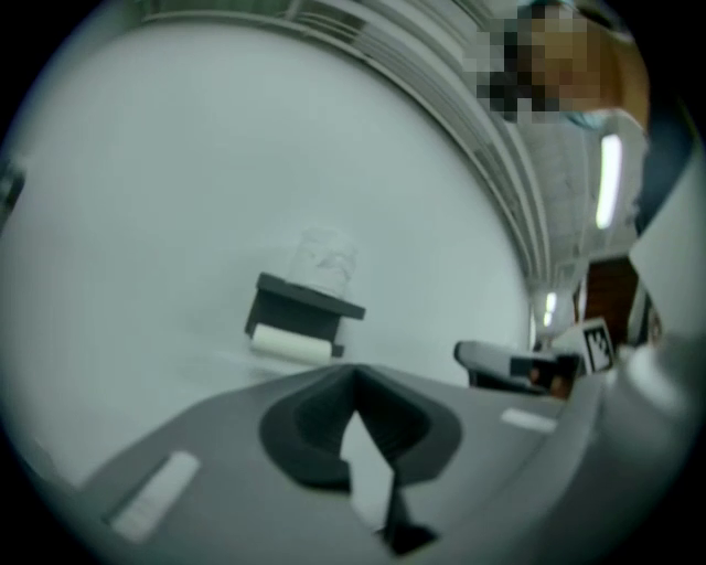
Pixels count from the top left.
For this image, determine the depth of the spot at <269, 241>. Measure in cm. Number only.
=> 28.4
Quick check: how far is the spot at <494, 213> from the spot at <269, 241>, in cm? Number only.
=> 191.8
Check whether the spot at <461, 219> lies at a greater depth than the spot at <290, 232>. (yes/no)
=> Yes.
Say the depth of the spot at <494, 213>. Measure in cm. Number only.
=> 128.0
